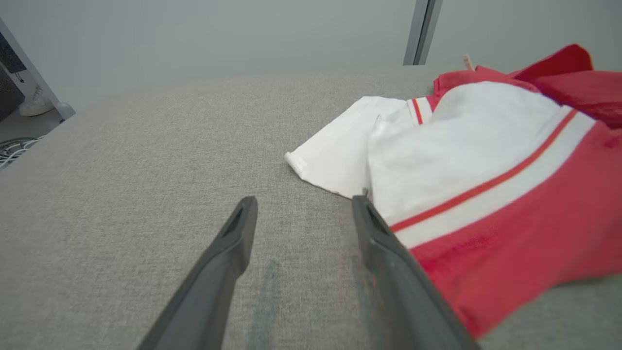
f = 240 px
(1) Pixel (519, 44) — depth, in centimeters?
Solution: 58.8 centimeters
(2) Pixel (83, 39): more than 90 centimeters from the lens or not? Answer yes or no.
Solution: no
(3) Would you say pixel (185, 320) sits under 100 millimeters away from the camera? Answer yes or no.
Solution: yes
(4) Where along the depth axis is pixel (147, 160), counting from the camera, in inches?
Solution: 8.1 inches
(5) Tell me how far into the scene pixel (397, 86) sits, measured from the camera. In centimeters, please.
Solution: 28.4 centimeters
